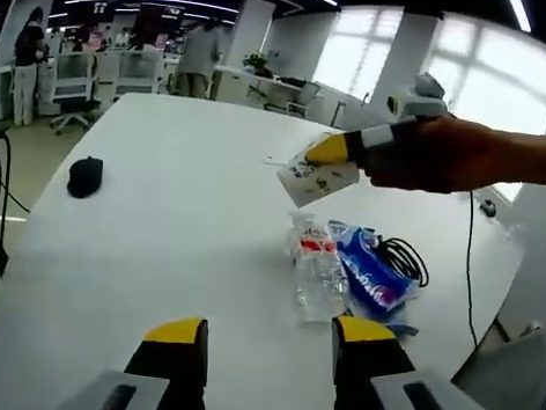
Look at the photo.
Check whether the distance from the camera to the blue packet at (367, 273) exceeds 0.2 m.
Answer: Yes
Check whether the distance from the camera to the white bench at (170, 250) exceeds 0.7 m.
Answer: No
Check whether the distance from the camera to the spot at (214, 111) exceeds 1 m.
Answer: No
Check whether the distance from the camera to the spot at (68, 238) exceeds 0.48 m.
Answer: No
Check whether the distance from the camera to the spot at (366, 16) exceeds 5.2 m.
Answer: No
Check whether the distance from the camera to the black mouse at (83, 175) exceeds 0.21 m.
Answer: Yes
